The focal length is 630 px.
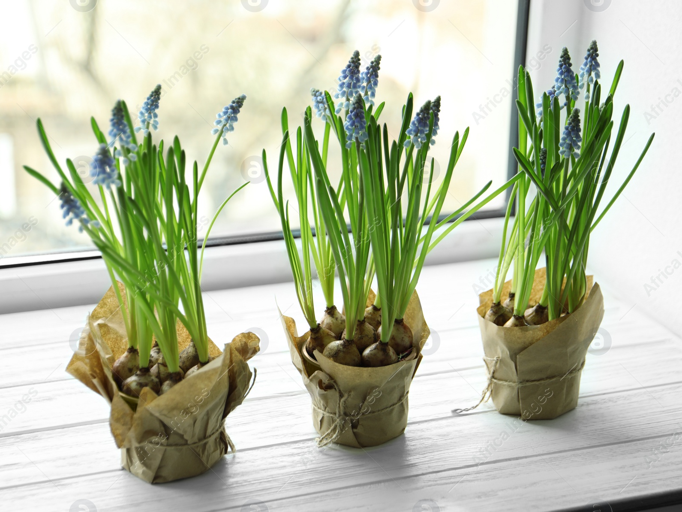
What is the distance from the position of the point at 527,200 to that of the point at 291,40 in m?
0.63

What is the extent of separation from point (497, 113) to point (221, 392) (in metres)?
1.01

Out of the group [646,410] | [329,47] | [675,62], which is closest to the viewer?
[646,410]

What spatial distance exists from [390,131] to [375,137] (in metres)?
0.76

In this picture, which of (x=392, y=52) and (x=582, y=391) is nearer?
(x=582, y=391)

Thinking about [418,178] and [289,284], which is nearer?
[418,178]

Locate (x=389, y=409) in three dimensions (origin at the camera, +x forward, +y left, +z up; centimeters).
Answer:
(78, -6, -19)

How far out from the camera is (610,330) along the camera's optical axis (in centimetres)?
112

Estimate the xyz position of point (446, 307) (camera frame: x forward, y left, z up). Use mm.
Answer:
(1223, -203, -99)

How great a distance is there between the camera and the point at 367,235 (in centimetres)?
71

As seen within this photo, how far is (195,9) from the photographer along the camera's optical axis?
123cm

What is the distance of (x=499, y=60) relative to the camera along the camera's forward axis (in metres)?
1.41

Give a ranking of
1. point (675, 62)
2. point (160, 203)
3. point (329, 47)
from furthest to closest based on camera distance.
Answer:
1. point (329, 47)
2. point (675, 62)
3. point (160, 203)

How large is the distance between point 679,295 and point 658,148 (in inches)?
10.2

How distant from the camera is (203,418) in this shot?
70 cm

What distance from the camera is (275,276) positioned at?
134 centimetres

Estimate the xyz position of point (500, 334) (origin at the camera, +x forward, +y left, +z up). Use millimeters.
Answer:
(799, -202, -98)

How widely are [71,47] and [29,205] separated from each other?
12.8 inches

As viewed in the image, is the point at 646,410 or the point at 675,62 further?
the point at 675,62

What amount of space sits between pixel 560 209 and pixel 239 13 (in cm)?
81

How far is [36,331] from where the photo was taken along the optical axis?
1.14 meters

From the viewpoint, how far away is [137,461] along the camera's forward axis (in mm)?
731

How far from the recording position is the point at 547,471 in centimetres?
75
